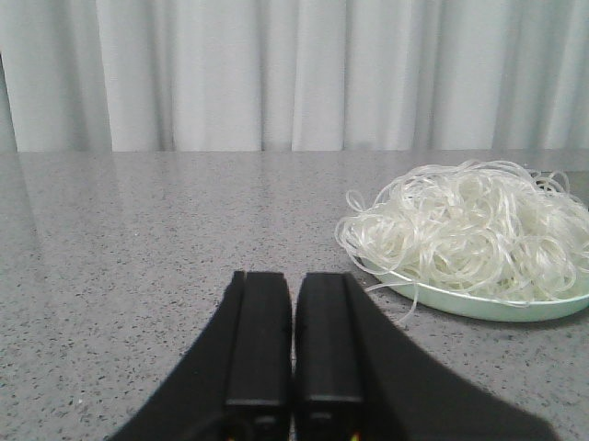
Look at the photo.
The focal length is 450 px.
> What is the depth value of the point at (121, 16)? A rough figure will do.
65 cm
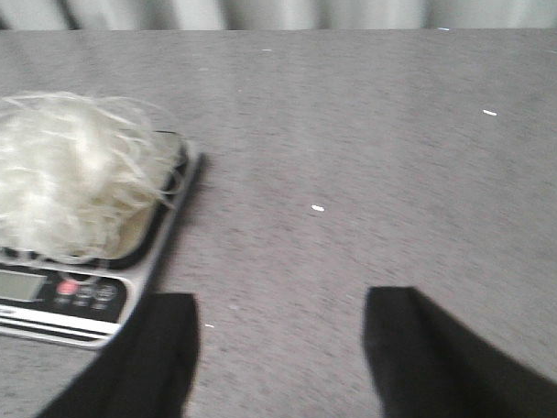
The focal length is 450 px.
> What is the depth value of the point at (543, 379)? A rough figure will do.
7 cm
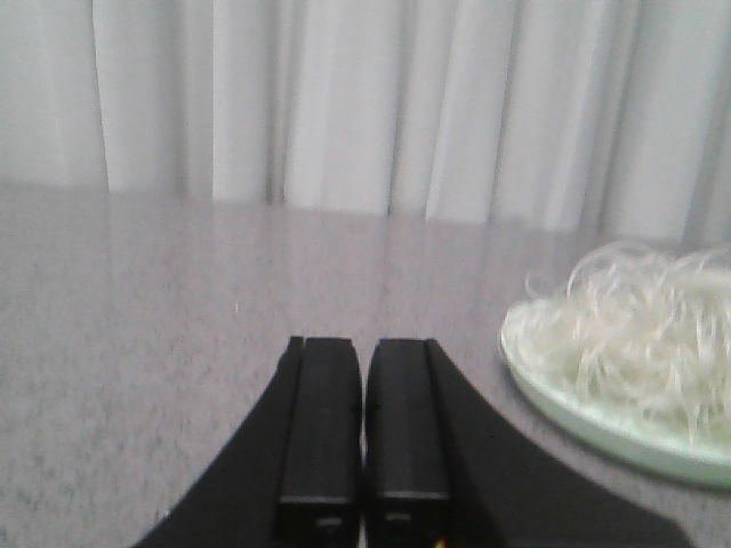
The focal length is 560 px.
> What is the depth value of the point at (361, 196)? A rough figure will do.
73 cm
